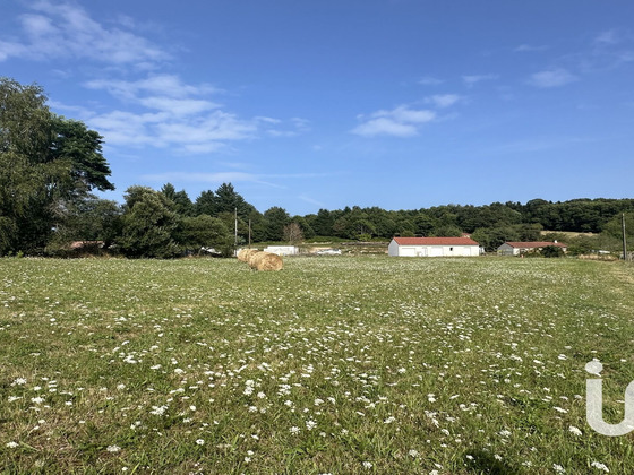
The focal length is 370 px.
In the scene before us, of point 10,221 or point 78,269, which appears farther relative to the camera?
point 10,221

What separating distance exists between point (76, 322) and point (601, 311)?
20.9 meters

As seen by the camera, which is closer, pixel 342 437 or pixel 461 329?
pixel 342 437

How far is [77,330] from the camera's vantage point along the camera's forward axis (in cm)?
938

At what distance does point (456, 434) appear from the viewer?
5.36 metres

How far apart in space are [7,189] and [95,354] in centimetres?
4440

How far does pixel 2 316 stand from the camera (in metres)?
10.3

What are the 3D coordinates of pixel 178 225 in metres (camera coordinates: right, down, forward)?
(-23.64, -2.00, 62.02)

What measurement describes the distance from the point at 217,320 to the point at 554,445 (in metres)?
9.39

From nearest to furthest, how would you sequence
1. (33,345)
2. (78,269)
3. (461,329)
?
(33,345) → (461,329) → (78,269)

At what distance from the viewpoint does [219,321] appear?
11759 mm

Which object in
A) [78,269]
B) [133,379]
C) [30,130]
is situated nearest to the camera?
[133,379]

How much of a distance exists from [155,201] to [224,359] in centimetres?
5274

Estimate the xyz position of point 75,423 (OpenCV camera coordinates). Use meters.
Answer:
(-3.30, 2.54, 4.95)

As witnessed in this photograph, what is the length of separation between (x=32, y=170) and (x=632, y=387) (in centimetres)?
5520

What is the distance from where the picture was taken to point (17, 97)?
1831 inches

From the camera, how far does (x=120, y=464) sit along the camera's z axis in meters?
4.23

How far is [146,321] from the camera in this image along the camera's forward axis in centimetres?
1103

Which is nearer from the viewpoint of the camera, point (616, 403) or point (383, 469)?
point (383, 469)

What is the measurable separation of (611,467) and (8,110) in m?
63.8

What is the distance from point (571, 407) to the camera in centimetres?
645

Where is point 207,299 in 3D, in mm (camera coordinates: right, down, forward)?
(-4816, 2716, 16048)

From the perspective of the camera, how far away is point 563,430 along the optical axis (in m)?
5.59
